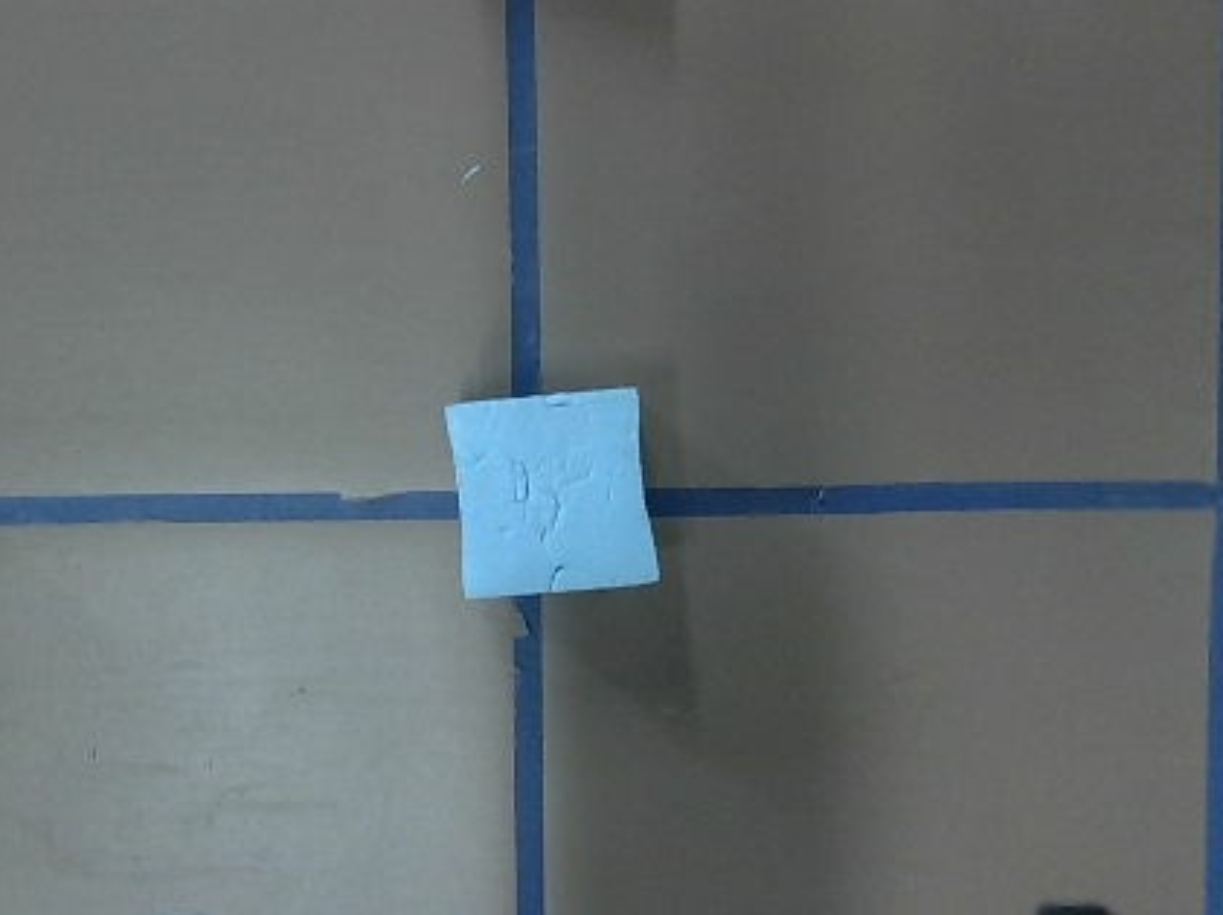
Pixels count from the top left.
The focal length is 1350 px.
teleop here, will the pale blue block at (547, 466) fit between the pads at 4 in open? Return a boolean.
true

